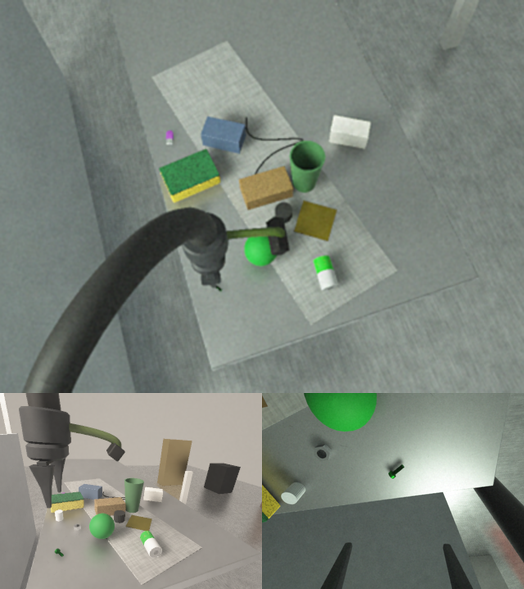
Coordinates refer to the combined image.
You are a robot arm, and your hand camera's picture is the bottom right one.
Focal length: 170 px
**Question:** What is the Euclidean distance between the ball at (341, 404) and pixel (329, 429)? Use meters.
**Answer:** It comes to 0.09 meters.

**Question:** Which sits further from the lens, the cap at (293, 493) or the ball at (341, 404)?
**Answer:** The cap lies farther out.

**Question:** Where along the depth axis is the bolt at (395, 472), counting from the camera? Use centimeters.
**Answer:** About 24 centimeters from the camera.

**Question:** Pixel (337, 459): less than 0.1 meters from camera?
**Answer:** no

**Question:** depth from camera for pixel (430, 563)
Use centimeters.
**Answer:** 49 centimeters.

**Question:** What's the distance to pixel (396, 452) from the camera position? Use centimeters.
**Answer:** 24 centimeters from the camera.

